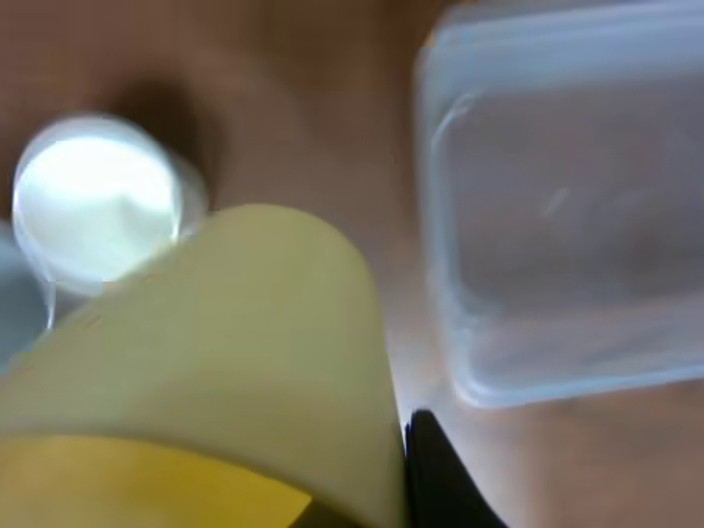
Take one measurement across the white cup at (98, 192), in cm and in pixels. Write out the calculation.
Physical size ≈ 8.3 cm
Opposite edges: (21, 245), (165, 148)
Size in the image = √((165 - 21)² + (245 - 148)²) = 174 px
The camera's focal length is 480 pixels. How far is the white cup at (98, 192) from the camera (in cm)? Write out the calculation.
Depth = focal length · physical size / size in the image = 480 · 8.3 / 174 = 22.9 cm
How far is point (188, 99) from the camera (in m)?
0.300
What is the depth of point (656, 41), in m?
0.318
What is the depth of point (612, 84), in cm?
31.9
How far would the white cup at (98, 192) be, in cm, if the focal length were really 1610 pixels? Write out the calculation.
Depth = focal length · physical size / size in the image = 1610 · 8.3 / 174 = 76.8 cm
